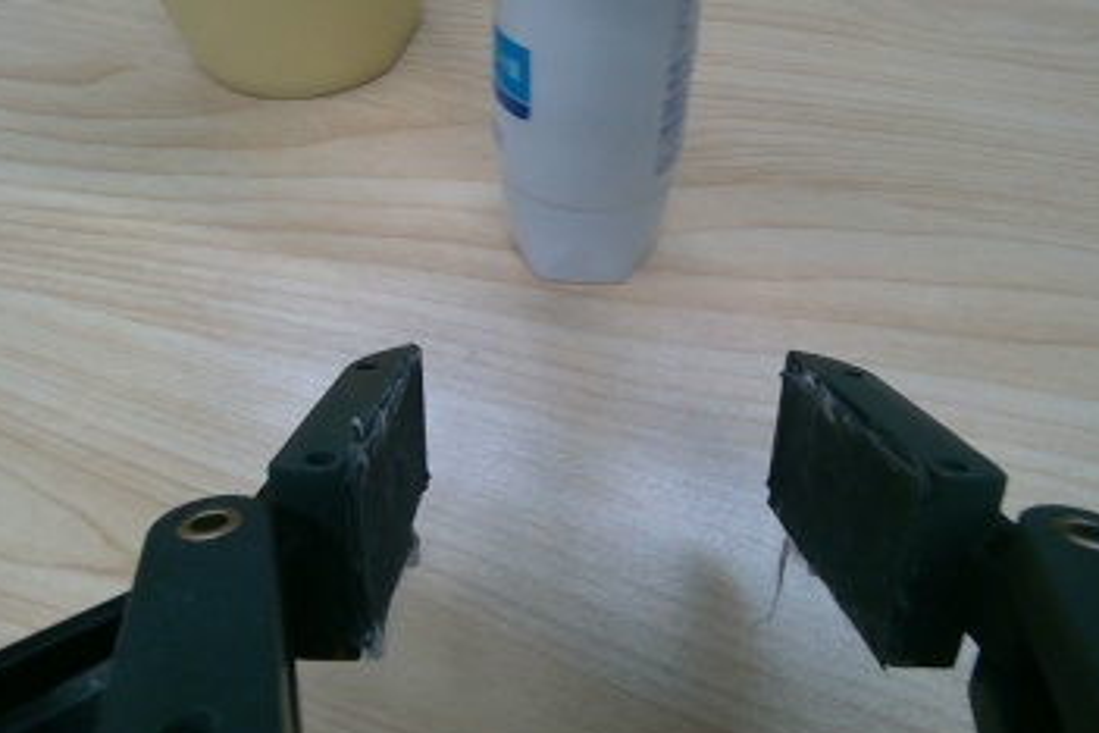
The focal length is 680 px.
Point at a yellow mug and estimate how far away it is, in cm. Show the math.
Location: (280, 48)
Edges: (189, 48), (402, 48)
Size in the image = 402 - 189 = 213 px
Physical size ≈ 5.9 cm
Depth = focal length × physical size / size in the image = 680 × 5.9 / 213 = 18.8 cm
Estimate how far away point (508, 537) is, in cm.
12.5
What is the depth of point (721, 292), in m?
0.155
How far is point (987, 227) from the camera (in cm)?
16.6
